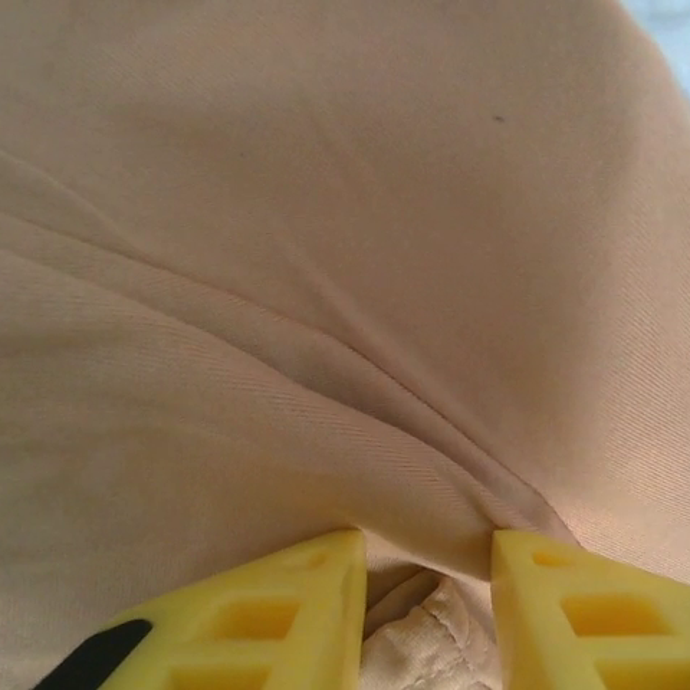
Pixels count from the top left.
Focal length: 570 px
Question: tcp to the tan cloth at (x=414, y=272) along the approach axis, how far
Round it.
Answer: about 2 cm

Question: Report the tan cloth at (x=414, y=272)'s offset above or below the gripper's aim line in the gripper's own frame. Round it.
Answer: up: 4 cm

